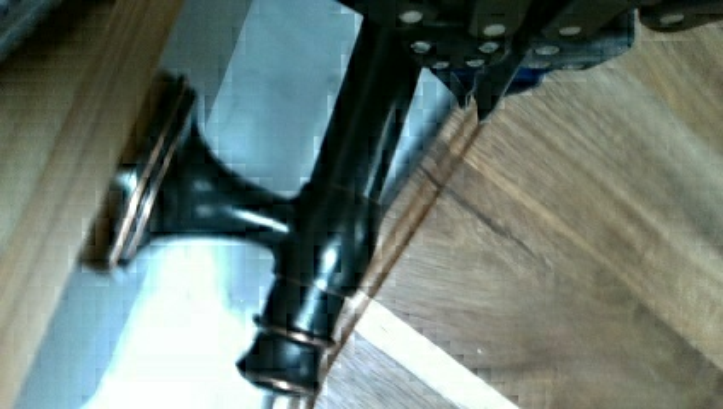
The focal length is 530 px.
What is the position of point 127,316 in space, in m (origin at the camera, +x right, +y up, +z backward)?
(-0.095, -0.046, -0.207)

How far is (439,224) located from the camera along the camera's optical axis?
227mm

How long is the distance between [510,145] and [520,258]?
5.1cm

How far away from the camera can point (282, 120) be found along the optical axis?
23.0 centimetres

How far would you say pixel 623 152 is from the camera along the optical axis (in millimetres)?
251

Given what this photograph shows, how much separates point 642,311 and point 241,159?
196mm

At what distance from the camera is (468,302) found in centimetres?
22.7

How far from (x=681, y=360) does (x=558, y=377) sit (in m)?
0.07

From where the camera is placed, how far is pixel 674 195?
10.09 inches

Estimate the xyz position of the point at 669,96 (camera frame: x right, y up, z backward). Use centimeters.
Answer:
(14.8, 5.1, -26.0)

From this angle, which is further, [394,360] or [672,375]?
[672,375]

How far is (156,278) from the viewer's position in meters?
0.21

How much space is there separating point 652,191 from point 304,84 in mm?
172

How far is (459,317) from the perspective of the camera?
0.741 ft

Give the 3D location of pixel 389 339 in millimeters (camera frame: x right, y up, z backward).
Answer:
(8, -58, -218)

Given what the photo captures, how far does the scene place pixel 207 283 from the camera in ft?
0.72

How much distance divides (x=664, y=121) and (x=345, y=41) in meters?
0.16

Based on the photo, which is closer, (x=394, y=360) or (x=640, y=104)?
(x=394, y=360)

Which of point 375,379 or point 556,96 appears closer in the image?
point 375,379

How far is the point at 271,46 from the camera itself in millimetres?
231

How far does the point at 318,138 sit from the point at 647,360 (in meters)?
0.18
